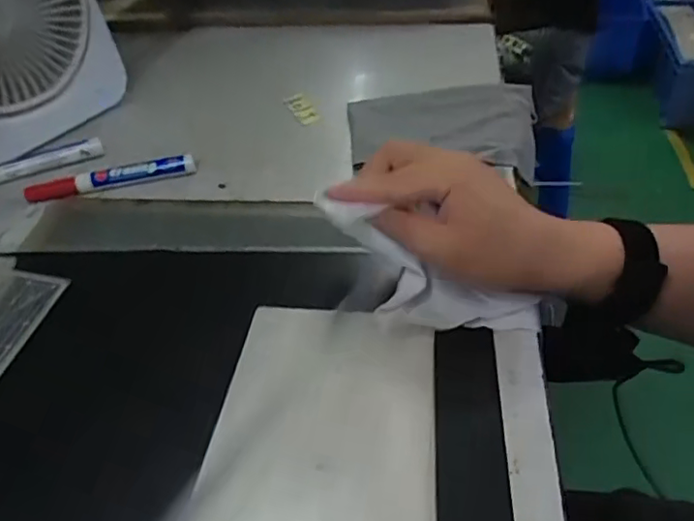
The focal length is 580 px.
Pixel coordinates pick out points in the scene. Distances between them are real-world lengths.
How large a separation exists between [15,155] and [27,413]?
251 mm

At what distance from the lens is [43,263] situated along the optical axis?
44.4 cm

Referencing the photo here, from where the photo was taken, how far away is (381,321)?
1.173 feet

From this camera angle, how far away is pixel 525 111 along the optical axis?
0.568m

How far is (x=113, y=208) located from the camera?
0.495 meters

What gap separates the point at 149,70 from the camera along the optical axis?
79.7 centimetres

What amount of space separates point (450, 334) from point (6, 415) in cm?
46.2

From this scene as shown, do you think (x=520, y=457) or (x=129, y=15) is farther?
(x=129, y=15)

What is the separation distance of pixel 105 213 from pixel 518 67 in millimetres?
977

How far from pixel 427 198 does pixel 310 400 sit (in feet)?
0.454

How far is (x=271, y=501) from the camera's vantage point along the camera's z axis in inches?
11.05

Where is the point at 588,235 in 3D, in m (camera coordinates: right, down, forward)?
(0.145, -0.015, 0.349)

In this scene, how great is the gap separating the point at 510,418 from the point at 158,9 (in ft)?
2.246

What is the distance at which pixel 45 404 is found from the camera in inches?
22.83

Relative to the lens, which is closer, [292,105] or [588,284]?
[588,284]

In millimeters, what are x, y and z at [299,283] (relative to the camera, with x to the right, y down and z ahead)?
(-37, 18, 459)

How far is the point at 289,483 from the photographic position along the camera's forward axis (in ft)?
0.946

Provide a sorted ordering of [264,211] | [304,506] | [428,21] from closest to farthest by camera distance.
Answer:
[304,506]
[264,211]
[428,21]

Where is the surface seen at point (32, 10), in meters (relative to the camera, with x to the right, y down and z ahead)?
(-0.275, -0.219, 0.511)

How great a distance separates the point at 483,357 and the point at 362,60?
0.531m

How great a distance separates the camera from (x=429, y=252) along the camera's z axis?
365 mm

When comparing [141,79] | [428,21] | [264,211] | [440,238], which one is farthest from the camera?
[141,79]
